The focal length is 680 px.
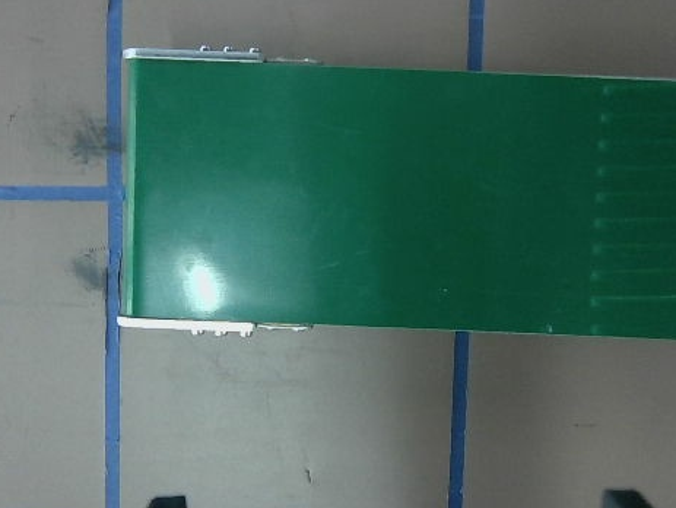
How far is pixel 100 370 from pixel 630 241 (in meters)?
0.356

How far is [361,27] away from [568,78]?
14.5 centimetres

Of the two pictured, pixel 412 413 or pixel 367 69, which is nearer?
pixel 367 69

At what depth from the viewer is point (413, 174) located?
1.278 feet

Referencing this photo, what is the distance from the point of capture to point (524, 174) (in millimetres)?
388

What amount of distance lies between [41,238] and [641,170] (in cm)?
38.9

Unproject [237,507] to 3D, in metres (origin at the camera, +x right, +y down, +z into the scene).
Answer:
(-0.071, 0.179, 0.475)

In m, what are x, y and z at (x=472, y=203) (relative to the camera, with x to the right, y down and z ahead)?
(0.077, -0.029, 0.389)

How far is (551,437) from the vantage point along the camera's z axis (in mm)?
466

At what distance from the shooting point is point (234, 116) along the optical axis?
390 mm

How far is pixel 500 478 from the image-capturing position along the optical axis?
1.539ft

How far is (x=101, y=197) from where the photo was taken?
0.465 metres

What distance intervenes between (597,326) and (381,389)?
152mm

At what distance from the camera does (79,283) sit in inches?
18.46

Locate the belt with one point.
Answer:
(451, 205)

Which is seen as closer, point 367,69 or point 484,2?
point 367,69

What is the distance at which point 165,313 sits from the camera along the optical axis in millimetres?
396
